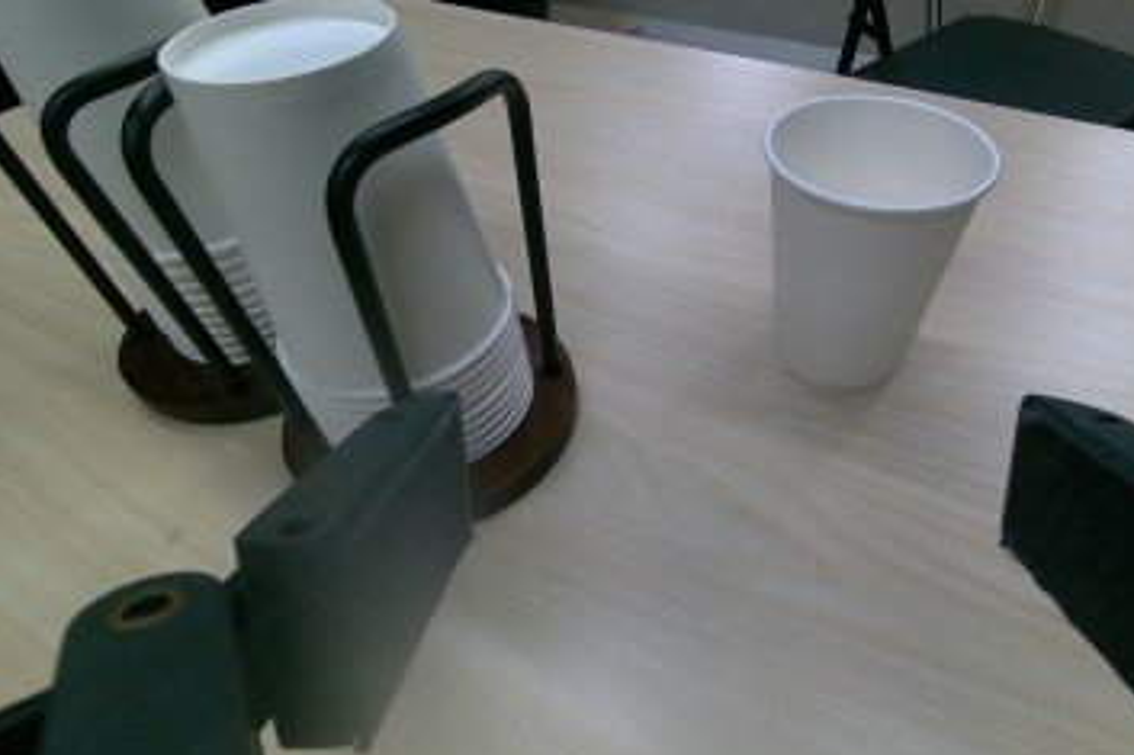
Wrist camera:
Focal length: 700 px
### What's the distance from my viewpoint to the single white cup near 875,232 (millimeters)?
209 mm

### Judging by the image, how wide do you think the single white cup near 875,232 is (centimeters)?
6.1 cm

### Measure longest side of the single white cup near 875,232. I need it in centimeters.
10.2 cm

